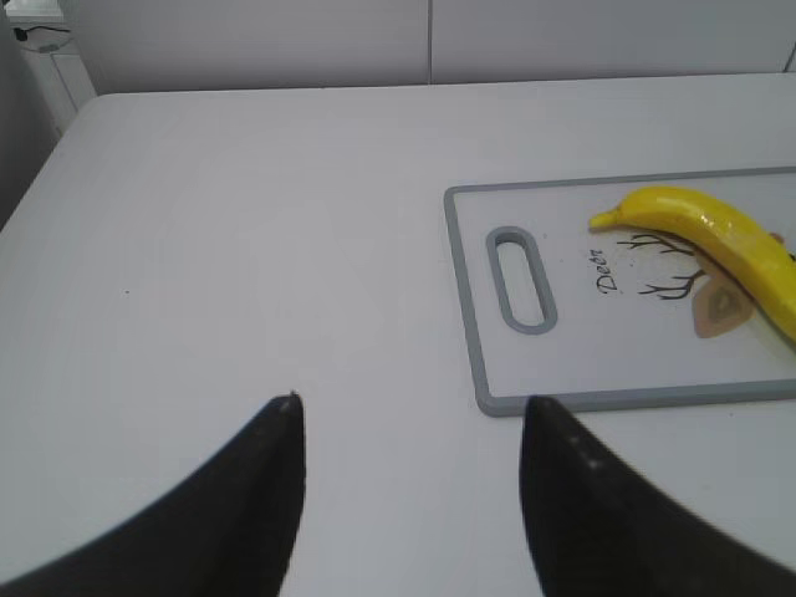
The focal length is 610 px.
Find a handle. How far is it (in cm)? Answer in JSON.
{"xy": [501, 235], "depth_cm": 50.2}
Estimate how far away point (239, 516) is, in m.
0.08
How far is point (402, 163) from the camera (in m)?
0.58
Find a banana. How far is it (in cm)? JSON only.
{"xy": [725, 233], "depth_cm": 45.5}
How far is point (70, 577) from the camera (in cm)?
6.3
